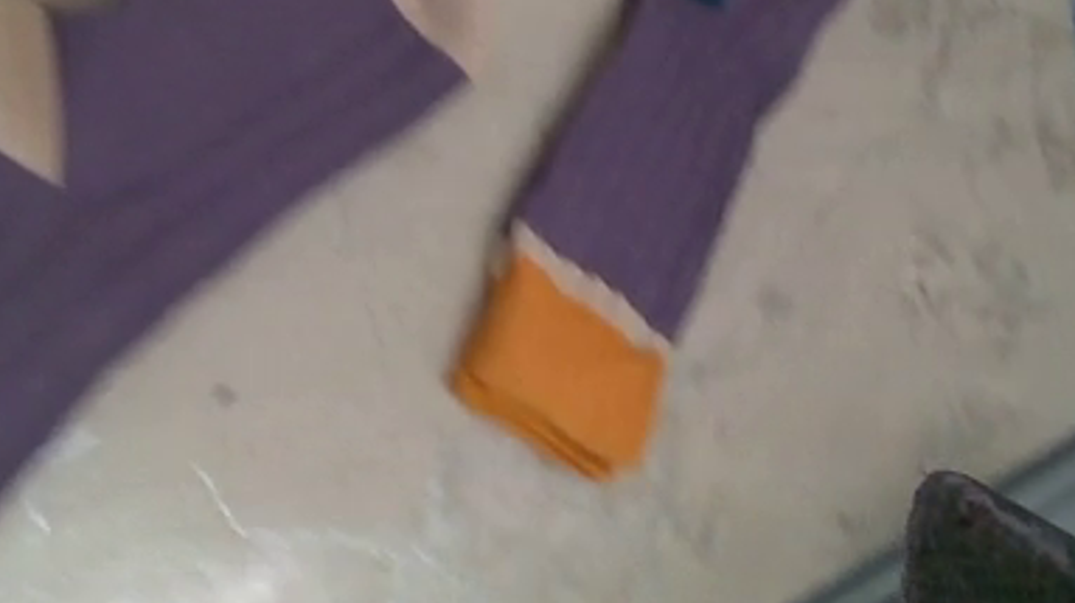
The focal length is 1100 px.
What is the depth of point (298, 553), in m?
0.314
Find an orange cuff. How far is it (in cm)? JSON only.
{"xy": [548, 366], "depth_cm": 35.8}
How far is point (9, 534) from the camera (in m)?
0.267
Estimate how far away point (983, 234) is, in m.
0.563
